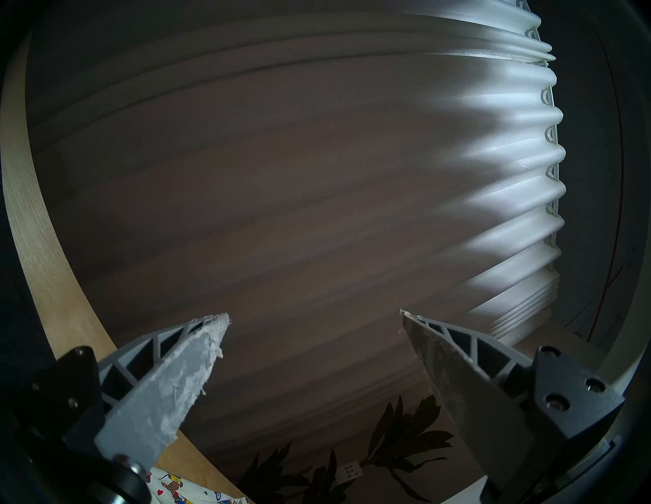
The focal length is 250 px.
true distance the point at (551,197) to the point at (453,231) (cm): 80.0
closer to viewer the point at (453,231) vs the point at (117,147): point at (117,147)
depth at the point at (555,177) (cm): 128.3
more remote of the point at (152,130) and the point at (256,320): point at (256,320)
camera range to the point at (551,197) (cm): 124.5
